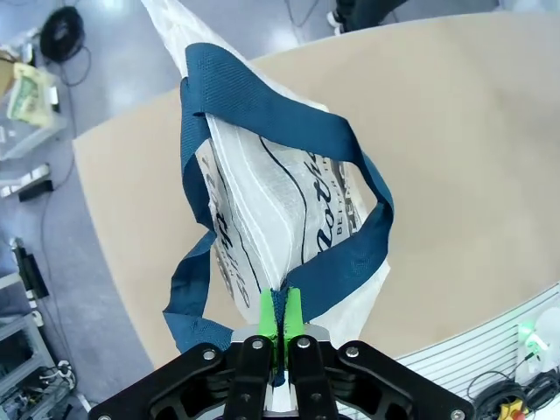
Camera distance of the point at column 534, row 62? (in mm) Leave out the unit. 442
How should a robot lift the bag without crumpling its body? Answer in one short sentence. Grip it by the fabric straps and lift gently.
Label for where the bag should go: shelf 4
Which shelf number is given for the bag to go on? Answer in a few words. Shelf 4
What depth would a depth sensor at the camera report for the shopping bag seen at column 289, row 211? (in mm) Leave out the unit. 154
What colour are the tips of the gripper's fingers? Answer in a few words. Bright green
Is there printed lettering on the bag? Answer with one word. Yes
